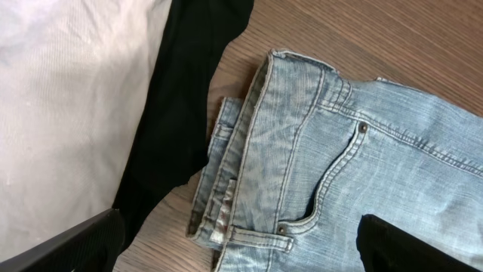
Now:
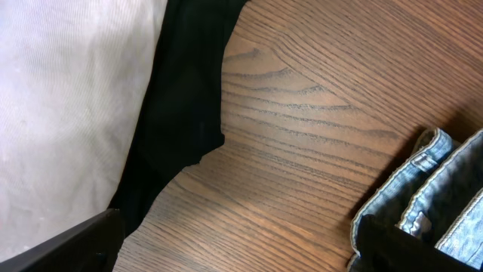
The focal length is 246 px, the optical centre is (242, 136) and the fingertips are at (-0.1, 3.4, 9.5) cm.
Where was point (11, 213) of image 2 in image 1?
[10, 234]
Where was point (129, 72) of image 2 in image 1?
[126, 104]
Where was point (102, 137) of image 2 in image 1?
[100, 162]
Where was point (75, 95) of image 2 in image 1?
[78, 125]
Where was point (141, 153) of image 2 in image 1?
[134, 175]
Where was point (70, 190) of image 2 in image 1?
[67, 211]
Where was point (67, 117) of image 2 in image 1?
[69, 144]
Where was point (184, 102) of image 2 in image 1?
[174, 129]
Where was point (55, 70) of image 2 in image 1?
[61, 104]
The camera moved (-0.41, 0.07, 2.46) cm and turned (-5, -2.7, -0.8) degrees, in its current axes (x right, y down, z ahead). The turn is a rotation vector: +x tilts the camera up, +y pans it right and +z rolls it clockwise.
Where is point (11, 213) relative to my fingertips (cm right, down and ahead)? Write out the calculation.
In image 1: (10, 234)
Lens distortion: small
Without the rotation = (10, 234) rotated by (5, 2.7, 0.8) degrees = (36, 204)
Disparity in x = 36 − 11 = 25 px
Pixels from centre = 36 − 242 = -206 px
Depth = (focal length × move right − pixels from centre × move ahead) ÷ disparity = (246 × (-0.41) − (-206) × 2.46) ÷ 25 = (-100.86 − (-506.76)) ÷ 25 = 405.9 ÷ 25 = 16.2 cm
Right of the camera ≈ -15.4 cm
Down from the camera ≈ 5.1 cm
Offset = (right, down, depth) − fingertips = (-15.4, 5.1, 16.2) − (-0.1, 3.4, 9.5) = (-15.3, 1.7, 6.7) cm
Between the fingers? no
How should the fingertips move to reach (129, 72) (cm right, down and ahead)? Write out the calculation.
In image 1: (126, 104)
Lens distortion: small
Without the rotation = (126, 104) rotated by (5, 2.7, 0.8) degrees = (139, 81)
Disparity in x = 139 − 129 = 10 px
Pixels from centre = 139 − 242 = -103 px
Depth = (focal length × move right − pixels from centre × move ahead) ÷ disparity = (246 × (-0.41) − (-103) × 2.46) ÷ 10 = (-100.86 − (-253.38)) ÷ 10 = 152.52 ÷ 10 = 15.3 cm
Right of the camera = (x − centre x) × depth ÷ focal length = (129 − 242) × 15.3 ÷ 246 = -7.0 cm
Down from the camera = (y − centre y) × depth ÷ focal length = (72 − 136) × 15.3 ÷ 246 = -4.0 cm
Offset = (right, down, depth) − fingertips = (-7.0, -4.0, 15.3) − (-0.1, 3.4, 9.5) = (-6.9, -7.4, 5.8) cm
Between the fingers? no
